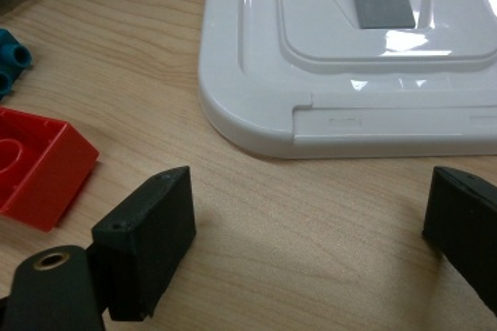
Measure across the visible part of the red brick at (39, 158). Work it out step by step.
Physical size ≈ 3.3 cm
Edges: (24, 223), (49, 117)
Size in the image = sqrt((49 - 24)^2 + (223 - 117)^2) = 109 px
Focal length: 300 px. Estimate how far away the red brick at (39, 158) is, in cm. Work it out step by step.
Depth = focal length * physical size / size in the image = 300 * 3.3 / 109 = 9.1 cm
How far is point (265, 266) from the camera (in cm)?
9.5
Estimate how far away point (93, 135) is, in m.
0.120
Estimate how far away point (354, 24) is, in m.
0.137
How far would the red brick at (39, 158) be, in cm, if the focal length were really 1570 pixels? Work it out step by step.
Depth = focal length * physical size / size in the image = 1570 * 3.3 / 109 = 47.5 cm
